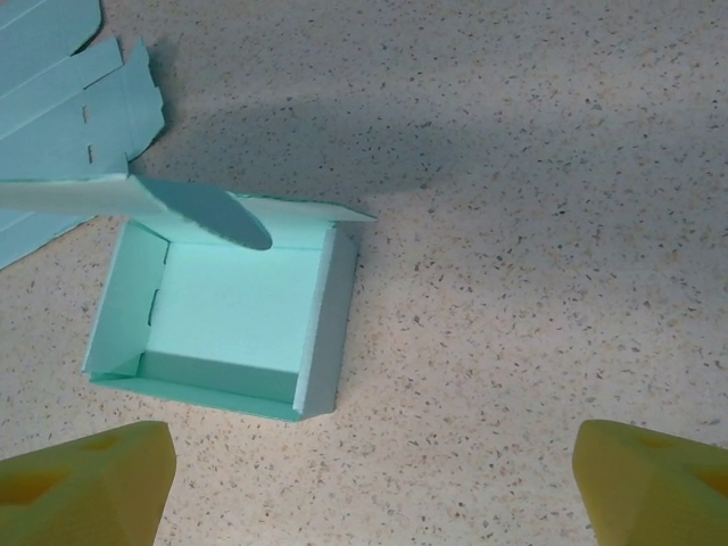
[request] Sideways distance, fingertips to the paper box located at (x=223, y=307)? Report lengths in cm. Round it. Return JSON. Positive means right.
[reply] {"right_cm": -10}
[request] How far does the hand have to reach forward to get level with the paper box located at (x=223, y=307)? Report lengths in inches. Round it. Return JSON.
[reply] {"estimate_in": 8}
